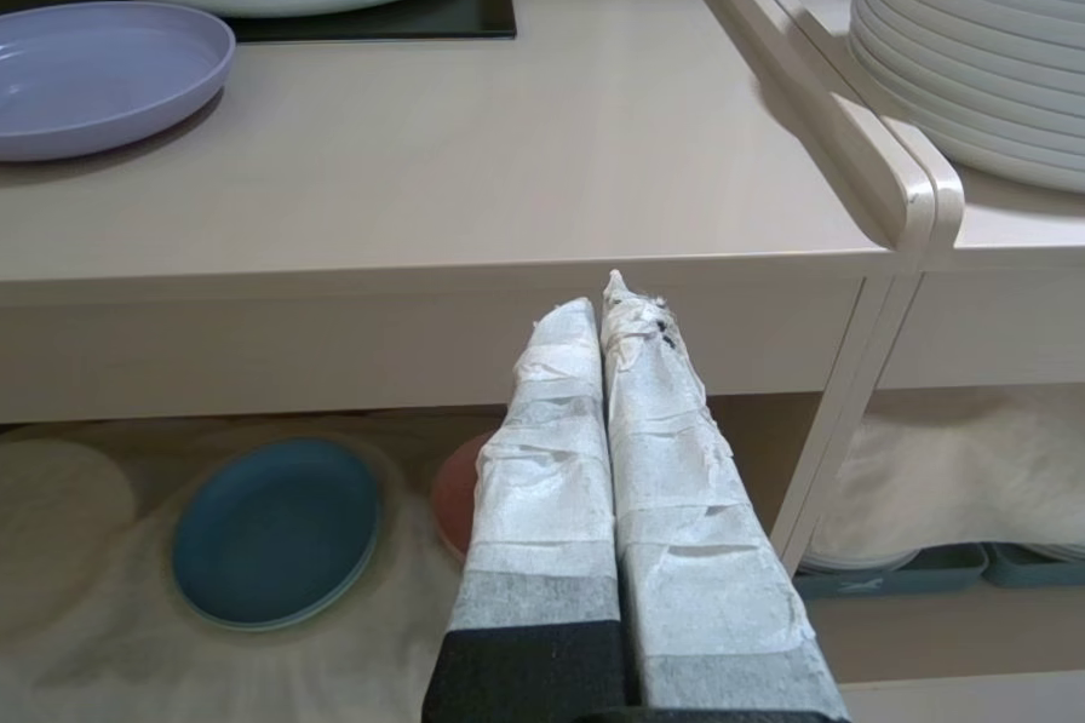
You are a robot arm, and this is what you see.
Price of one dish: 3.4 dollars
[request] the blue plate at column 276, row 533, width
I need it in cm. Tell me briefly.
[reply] It's about 19.3 centimetres across.
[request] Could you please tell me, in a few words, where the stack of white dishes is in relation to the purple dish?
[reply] To its right
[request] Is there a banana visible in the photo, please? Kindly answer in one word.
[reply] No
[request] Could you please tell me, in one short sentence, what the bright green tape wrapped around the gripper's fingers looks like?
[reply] The tape around the gripper's fingers is actually whitish-grey, not bright green, and looks wrinkled.
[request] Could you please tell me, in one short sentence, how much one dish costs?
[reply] One dish costs 3.4 dollars.
